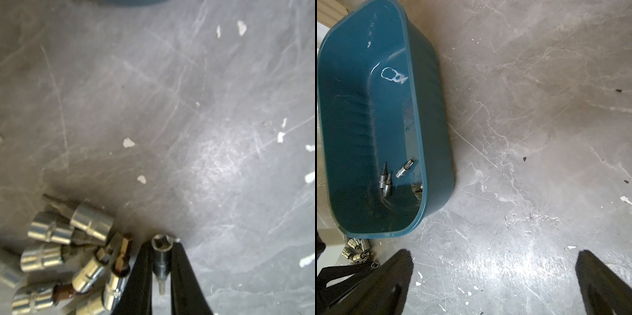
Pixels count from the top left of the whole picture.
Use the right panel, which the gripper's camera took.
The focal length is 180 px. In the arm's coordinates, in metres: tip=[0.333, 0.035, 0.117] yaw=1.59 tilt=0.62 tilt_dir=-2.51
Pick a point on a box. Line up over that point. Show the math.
Box: pixel (375, 122)
Spot straight below the gripper: (528, 209)
Offset right in the image ≈ -0.244 m
Offset up in the image ≈ 0.108 m
Image right, in the arm's axes = (cos(yaw), sin(yaw)) = (cos(1.59), sin(1.59)) = (-0.019, 1.000)
Image up, in the arm's axes = (-sin(yaw), cos(yaw)) = (-1.000, -0.019)
Move = offset right · image right + offset up · image up = -0.244 · (-0.019, 1.000) + 0.108 · (-1.000, -0.019) = (-0.103, -0.246) m
Goal = tip + move = (0.333, 0.035) + (-0.103, -0.246) = (0.230, -0.211) m
Length of the move = √((-0.103)² + (-0.246)²) = 0.267 m
Lined up before the move (within 0.02 m)? 0.267 ≥ 0.02, so no
